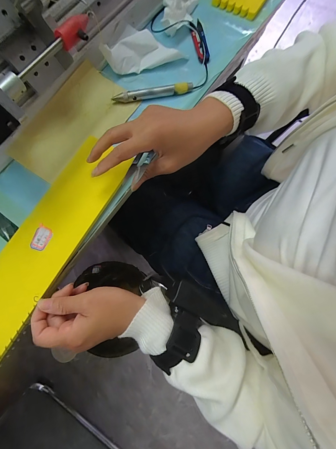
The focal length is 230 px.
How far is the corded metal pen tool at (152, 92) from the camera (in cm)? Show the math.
Edges: (111, 99), (193, 86)
True span parallel to the image plane ≈ 13.0 cm
Span in pixels = √((193 − 111)² + (99 − 86)²) = 83 px
Distance = focal length × true span ÷ span in pixels = 230 × 13.0 ÷ 83 = 36.0 cm
